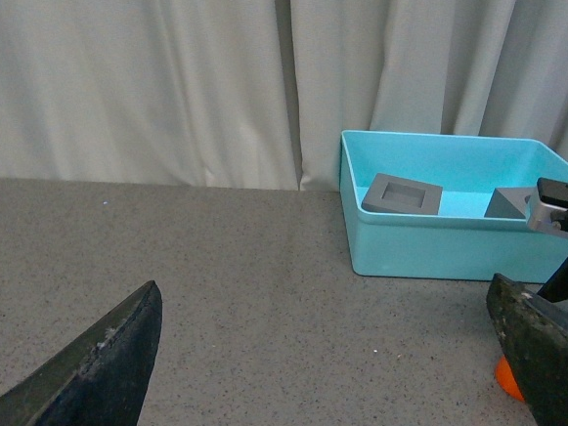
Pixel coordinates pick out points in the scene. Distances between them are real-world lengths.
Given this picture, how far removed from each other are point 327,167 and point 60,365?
0.581m

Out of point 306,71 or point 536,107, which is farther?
point 536,107

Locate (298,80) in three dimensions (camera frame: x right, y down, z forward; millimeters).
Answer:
(21, -187, 552)

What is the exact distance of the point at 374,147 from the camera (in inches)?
25.01

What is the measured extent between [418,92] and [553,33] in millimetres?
190

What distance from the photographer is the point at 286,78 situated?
57.9 cm

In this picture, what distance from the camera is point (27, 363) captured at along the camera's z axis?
37.2cm

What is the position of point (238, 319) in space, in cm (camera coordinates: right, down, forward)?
(-5.0, 11.7, 42.5)

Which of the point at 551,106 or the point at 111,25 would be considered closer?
the point at 111,25

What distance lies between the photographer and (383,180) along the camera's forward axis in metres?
0.533

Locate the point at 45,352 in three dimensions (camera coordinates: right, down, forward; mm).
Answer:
(-238, 139, 383)

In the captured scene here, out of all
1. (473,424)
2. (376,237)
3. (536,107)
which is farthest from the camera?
(536,107)

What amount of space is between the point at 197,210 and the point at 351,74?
309 mm

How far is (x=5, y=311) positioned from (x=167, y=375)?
213 mm

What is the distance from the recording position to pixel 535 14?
1.779 feet

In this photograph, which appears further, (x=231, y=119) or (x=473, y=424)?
(x=231, y=119)

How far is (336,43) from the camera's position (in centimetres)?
52.9

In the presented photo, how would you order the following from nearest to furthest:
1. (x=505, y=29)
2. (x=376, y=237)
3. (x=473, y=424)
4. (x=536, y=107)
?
(x=473, y=424), (x=376, y=237), (x=505, y=29), (x=536, y=107)

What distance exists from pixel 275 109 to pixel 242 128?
0.065 m

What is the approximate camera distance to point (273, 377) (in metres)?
0.366

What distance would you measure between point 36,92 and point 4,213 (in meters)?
0.192

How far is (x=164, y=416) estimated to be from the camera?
33.2cm

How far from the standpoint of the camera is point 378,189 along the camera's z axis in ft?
1.681
